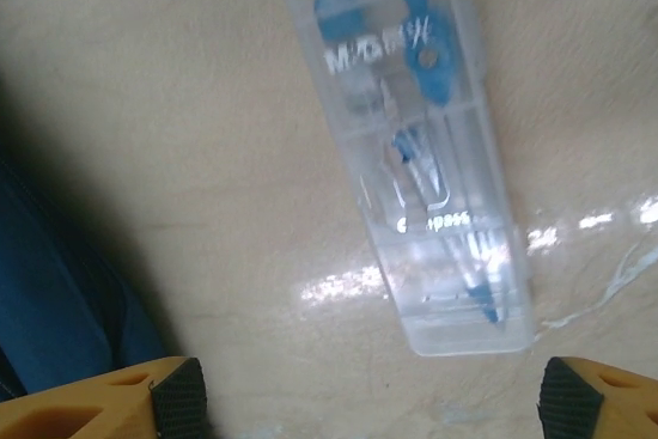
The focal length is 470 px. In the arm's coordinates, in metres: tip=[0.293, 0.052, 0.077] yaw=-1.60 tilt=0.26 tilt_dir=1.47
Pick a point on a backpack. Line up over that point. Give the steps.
Backpack: at (37, 296)
Where the gripper would land: (430, 233)
Error right in the picture: about -0.123 m
Error up in the picture: about -0.017 m
Picture right, in the arm's axes = (cos(yaw), sin(yaw)) = (cos(-1.60), sin(-1.60)) = (-0.029, -1.000)
Picture up, in the arm's axes = (-sin(yaw), cos(yaw)) = (1.000, -0.029)
Move = error right * picture right + error up * picture up = -0.123 * (-0.029, -1.000) + (-0.017) * (1.000, -0.029) = (-0.013, 0.123) m
New position = tip + move = (0.293, 0.052) + (-0.013, 0.123) = (0.280, 0.175) m
Length of the move = sqrt((-0.013)^2 + 0.123^2) = 0.124 m
Lined up before the move (within 0.02 m)? 0.124 >= 0.02, so no
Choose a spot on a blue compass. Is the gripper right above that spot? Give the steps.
Blue compass: at (407, 141)
Where the gripper would land: (430, 233)
Error right in the picture: about -0.008 m
Error up in the picture: about 0.031 m
Picture right, in the arm's axes = (cos(yaw), sin(yaw)) = (cos(-1.60), sin(-1.60)) = (-0.029, -1.000)
Picture up, in the arm's axes = (-sin(yaw), cos(yaw)) = (1.000, -0.029)
Move = error right * picture right + error up * picture up = -0.008 * (-0.029, -1.000) + 0.031 * (1.000, -0.029) = (0.031, 0.007) m
New position = tip + move = (0.293, 0.052) + (0.031, 0.007) = (0.324, 0.059) m
Length of the move = sqrt(0.031^2 + 0.007^2) = 0.032 m
Lined up (within 0.02 m)? 0.032 >= 0.02, so no
